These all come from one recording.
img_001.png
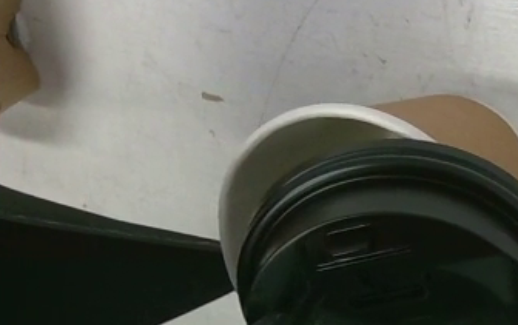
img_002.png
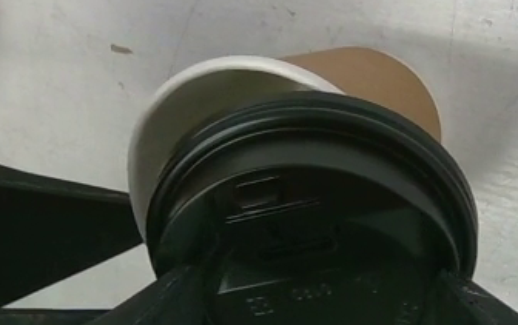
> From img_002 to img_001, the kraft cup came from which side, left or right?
Left
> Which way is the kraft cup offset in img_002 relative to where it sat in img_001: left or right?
Left
